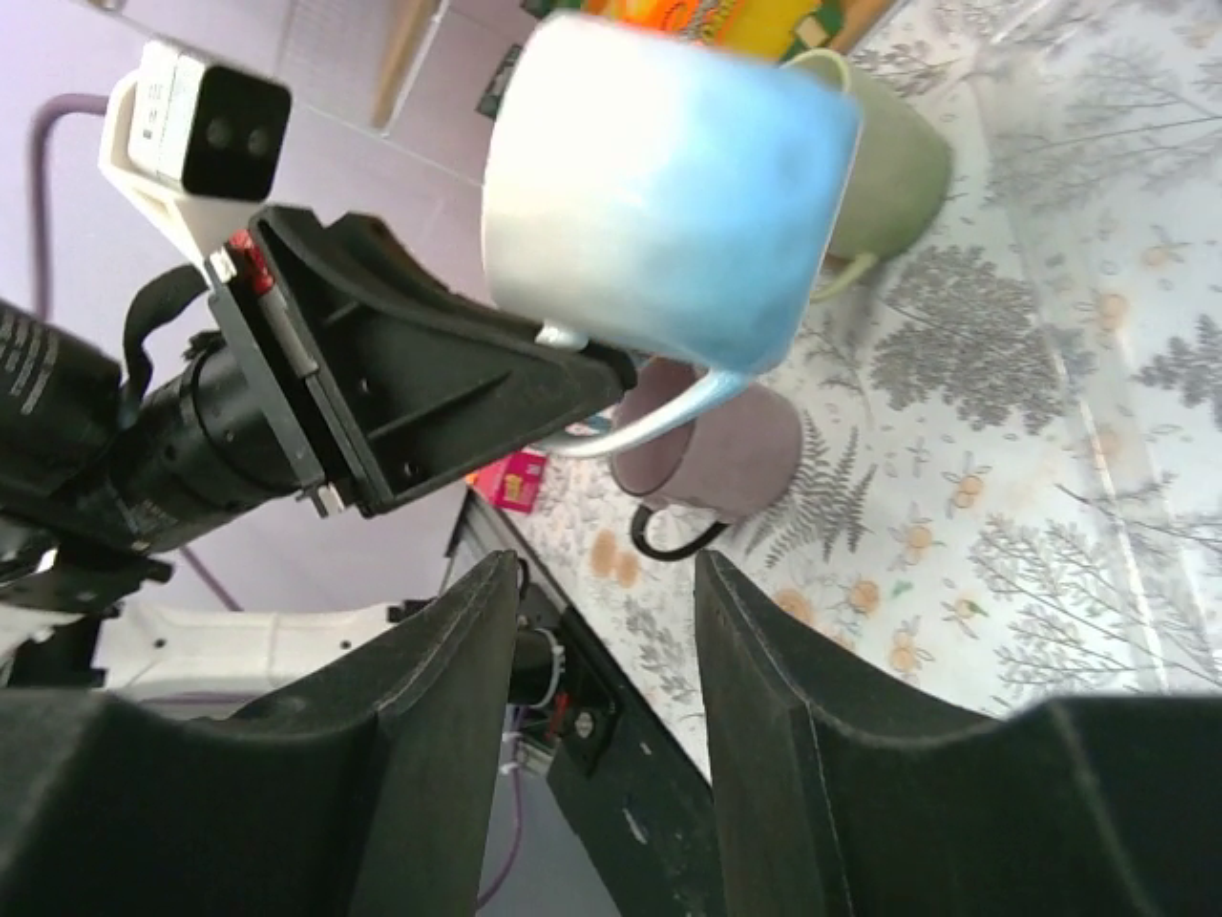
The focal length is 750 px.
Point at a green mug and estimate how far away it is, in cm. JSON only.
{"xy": [902, 170], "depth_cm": 38.3}
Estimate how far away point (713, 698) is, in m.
0.117
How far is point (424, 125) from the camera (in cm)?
67.4
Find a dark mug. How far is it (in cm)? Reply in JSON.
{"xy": [728, 463], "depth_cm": 42.8}
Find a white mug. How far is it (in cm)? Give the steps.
Pixel: (669, 176)
Edges: (483, 207), (807, 299)
Span in the image = √((807 − 483)² + (299 − 207)²) = 337 px
Physical span ≈ 8.9 cm
Distance = focal length × physical span / span in the image = 750 × 8.9 / 337 = 19.8 cm
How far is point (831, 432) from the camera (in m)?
0.437
